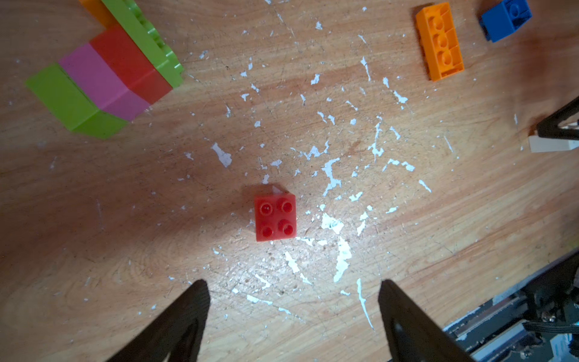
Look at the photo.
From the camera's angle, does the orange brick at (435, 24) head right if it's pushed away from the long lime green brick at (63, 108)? Yes.
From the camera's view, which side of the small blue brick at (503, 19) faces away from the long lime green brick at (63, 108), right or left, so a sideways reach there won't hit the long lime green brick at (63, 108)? Right.
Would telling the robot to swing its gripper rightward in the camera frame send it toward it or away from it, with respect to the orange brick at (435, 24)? Toward it.
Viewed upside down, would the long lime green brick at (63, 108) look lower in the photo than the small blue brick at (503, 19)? No.
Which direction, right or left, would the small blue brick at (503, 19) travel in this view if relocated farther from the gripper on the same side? Right.
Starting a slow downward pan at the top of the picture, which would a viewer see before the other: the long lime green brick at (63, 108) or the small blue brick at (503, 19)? The small blue brick.
